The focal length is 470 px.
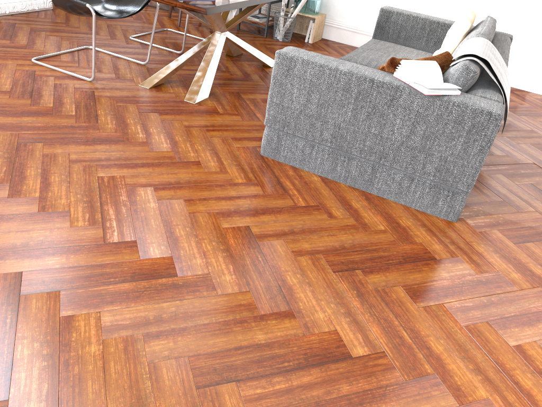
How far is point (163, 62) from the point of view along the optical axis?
4.21m

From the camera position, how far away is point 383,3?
5513 mm

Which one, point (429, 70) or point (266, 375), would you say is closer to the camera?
point (266, 375)

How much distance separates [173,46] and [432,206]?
322cm

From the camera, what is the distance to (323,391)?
156cm

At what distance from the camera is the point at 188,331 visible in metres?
1.69

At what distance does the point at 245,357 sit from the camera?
1.63 meters

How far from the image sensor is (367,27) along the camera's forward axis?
5706 millimetres

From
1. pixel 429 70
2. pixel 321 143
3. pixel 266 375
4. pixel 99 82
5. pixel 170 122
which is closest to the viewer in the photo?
pixel 266 375

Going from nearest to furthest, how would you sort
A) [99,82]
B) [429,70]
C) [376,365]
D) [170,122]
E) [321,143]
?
[376,365] < [429,70] < [321,143] < [170,122] < [99,82]

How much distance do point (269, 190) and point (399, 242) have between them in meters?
0.75

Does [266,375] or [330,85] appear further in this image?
[330,85]

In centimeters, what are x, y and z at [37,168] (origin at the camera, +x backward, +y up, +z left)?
(-244, 24, 121)

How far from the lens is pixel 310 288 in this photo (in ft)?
6.49

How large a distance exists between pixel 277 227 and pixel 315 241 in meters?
0.20

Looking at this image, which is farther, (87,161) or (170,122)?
(170,122)

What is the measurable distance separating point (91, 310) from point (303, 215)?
1.15m

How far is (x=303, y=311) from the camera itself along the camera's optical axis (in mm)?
1858

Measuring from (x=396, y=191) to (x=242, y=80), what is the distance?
2007 millimetres

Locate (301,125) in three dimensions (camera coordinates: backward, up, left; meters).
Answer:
(-2.74, 0.52, -0.18)

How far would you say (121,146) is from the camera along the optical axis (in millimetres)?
2780

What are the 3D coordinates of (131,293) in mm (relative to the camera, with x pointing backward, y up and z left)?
(-1802, -305, 536)

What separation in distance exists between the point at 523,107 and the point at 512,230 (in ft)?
8.59
